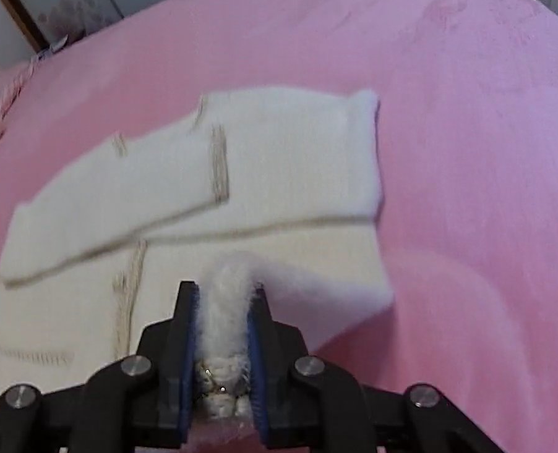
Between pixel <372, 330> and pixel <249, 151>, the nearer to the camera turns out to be pixel <372, 330>.
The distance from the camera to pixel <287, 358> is 0.09 metres.
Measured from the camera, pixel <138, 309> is 0.37 metres away.
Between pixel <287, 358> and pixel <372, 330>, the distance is 0.22 metres.
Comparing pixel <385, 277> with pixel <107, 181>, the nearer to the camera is pixel <385, 277>.
